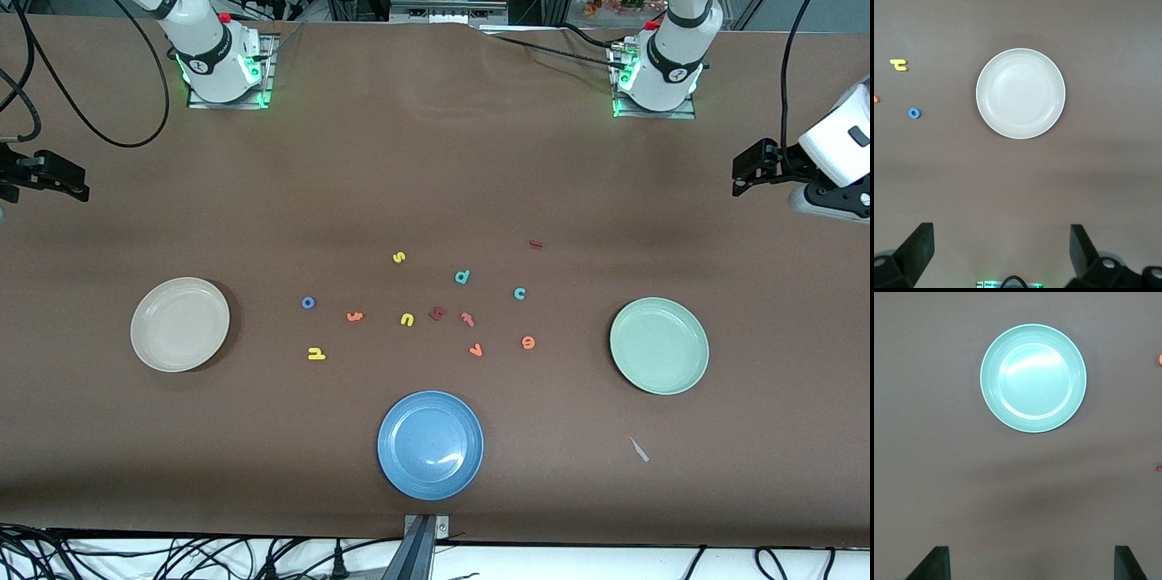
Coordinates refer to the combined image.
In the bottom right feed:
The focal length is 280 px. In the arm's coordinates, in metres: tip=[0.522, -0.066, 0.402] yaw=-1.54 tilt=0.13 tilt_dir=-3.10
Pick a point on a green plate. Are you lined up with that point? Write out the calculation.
Green plate: at (1032, 378)
Where the gripper would land: (1044, 433)
Offset right in the image: about -0.021 m
Offset up in the image: about 0.108 m
Image right, in the arm's axes = (cos(yaw), sin(yaw)) = (cos(-1.54), sin(-1.54)) = (0.031, -1.000)
Image up, in the arm's axes = (-sin(yaw), cos(yaw)) = (1.000, 0.031)
Move = offset right * image right + offset up * image up = -0.021 * (0.031, -1.000) + 0.108 * (1.000, 0.031) = (0.107, 0.024) m
Target = tip + move = (0.522, -0.066) + (0.107, 0.024) = (0.629, -0.042) m
Length of the move = sqrt(0.107^2 + 0.024^2) = 0.110 m
Lined up (within 0.02 m)? 0.110 >= 0.02, so no
